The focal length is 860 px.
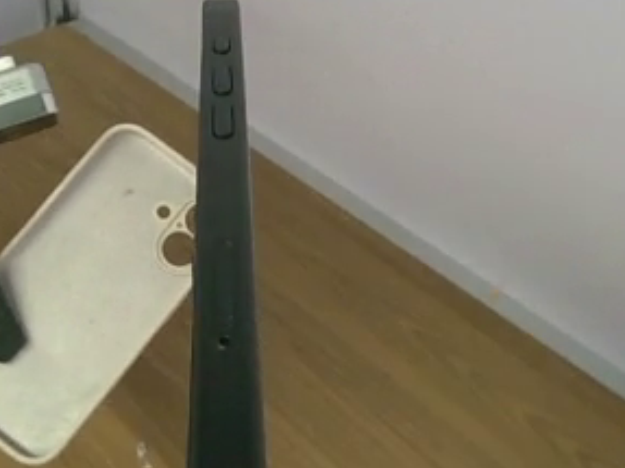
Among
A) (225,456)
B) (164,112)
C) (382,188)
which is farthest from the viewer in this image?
(164,112)

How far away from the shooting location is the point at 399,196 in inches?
26.80

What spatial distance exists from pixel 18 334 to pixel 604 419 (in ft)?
1.21

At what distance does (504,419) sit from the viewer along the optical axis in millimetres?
539

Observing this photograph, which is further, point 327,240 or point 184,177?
point 327,240

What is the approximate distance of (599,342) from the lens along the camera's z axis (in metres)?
0.60

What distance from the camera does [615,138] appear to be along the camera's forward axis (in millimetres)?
530

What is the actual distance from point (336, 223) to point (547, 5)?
0.735 ft

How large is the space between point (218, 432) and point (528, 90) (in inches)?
19.86

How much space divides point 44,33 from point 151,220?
0.52m

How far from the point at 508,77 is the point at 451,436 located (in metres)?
0.23

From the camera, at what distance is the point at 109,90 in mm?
774

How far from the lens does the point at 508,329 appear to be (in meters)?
0.60

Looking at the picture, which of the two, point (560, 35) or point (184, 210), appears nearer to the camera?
point (184, 210)

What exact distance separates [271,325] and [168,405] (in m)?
0.10

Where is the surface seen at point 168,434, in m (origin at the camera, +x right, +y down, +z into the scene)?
(-0.086, 0.120, 0.500)

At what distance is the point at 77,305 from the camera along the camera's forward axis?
0.38 meters

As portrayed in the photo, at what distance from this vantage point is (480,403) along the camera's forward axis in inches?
21.47

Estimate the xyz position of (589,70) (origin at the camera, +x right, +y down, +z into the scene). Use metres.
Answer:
(0.161, -0.096, 0.523)

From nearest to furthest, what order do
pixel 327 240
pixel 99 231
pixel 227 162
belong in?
1. pixel 227 162
2. pixel 99 231
3. pixel 327 240

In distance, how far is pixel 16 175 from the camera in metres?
0.67

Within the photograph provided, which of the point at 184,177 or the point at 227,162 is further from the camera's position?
the point at 184,177

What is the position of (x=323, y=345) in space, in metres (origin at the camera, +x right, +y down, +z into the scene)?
(0.006, 0.074, 0.569)
